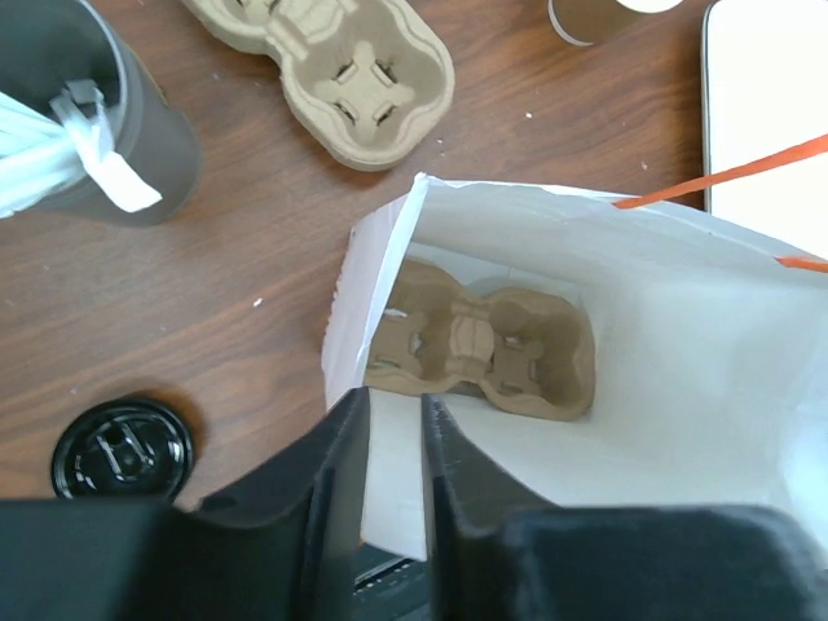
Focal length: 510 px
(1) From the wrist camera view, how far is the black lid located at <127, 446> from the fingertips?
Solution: roughly 316 mm
